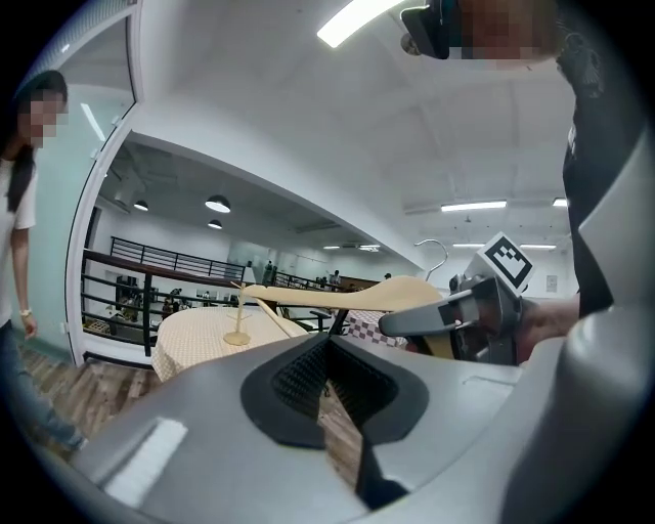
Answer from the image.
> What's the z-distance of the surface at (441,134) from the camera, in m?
about 1.83m
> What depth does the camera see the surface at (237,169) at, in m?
about 1.39m
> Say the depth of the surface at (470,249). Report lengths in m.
about 4.73m
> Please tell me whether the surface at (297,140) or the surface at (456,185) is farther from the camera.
the surface at (456,185)
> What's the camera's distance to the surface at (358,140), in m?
about 2.49m
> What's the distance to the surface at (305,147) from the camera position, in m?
about 2.00m
